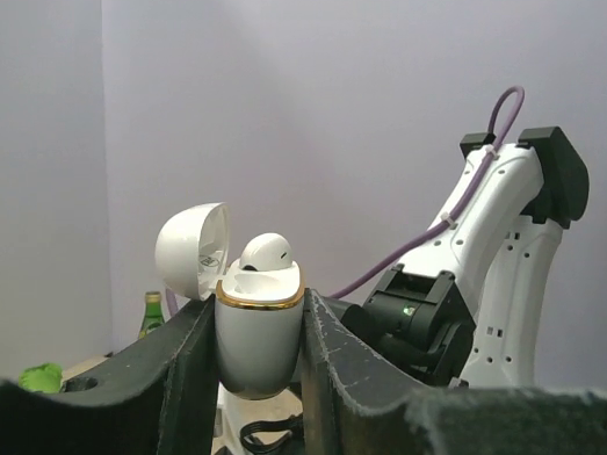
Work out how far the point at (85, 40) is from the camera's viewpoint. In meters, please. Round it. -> approximately 0.91 meters
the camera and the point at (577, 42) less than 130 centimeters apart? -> yes
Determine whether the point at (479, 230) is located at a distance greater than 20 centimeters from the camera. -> yes
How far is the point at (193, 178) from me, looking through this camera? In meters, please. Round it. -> approximately 0.92 meters
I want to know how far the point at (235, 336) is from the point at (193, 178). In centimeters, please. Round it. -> approximately 85 centimeters
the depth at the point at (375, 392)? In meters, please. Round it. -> approximately 0.07 meters
